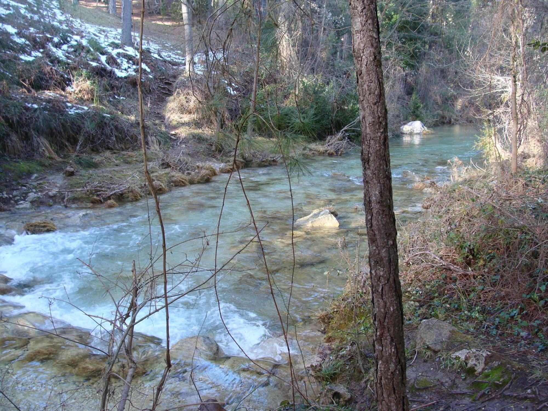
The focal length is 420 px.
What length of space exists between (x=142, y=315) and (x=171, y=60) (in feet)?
59.2

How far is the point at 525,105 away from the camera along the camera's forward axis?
710 cm

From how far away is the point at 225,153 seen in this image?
1450 cm

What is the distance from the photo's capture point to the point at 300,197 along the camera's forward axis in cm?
1062

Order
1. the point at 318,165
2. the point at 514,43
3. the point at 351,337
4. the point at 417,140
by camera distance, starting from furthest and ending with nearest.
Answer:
the point at 417,140 → the point at 318,165 → the point at 514,43 → the point at 351,337

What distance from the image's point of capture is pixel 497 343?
326 cm

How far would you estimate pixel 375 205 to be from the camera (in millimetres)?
2068

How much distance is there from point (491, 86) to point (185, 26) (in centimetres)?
1277

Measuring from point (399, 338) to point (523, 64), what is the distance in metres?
5.97

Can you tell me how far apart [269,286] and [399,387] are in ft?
12.8

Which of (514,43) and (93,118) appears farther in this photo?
(93,118)

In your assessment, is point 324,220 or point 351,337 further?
point 324,220

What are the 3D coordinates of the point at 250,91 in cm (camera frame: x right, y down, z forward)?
(-22, -105, 393)

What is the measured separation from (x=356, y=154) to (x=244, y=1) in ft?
46.5

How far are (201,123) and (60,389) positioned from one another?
1170 centimetres

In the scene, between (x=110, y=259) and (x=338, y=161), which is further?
(x=338, y=161)

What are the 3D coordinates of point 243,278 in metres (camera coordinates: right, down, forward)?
(-0.44, 1.04, 6.07)

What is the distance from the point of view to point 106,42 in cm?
1745

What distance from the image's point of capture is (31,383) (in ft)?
11.9

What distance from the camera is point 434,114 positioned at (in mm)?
26094

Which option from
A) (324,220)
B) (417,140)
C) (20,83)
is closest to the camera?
(324,220)

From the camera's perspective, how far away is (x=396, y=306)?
6.98 ft

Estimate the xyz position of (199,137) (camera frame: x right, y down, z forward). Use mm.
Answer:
(-2594, -2384, 14812)
